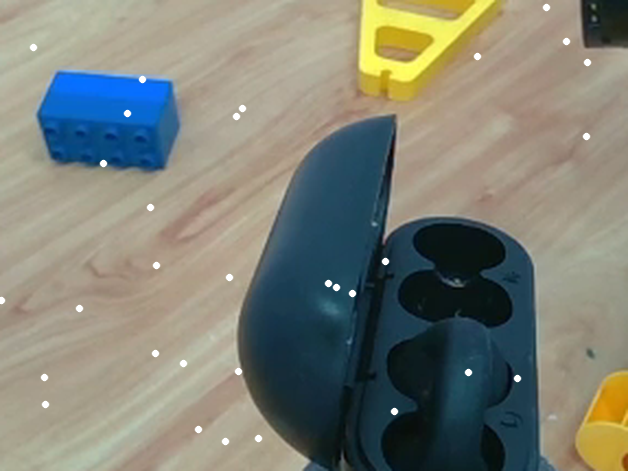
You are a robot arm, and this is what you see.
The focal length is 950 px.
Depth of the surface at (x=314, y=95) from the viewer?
~59.0 centimetres
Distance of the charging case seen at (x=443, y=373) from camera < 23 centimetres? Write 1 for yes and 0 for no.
1
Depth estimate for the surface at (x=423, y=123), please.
~57.0 centimetres
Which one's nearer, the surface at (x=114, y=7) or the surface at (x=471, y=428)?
the surface at (x=471, y=428)
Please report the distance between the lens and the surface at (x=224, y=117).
~57.7 centimetres
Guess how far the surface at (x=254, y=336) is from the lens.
~10.8 centimetres
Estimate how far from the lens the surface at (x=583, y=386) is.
~43.2 centimetres
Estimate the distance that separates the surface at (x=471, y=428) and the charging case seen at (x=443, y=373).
~0.8 centimetres
